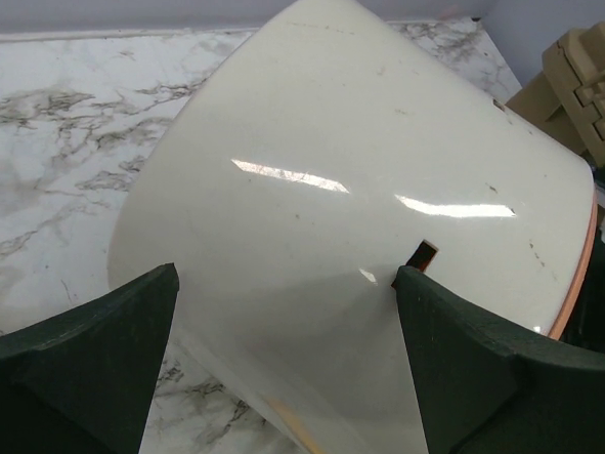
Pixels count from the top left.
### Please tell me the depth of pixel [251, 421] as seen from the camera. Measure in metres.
0.337 metres

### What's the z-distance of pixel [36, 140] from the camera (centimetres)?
35.7 centimetres

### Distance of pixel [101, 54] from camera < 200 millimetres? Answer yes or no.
no

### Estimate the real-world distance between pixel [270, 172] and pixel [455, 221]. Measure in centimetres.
7.4 centimetres

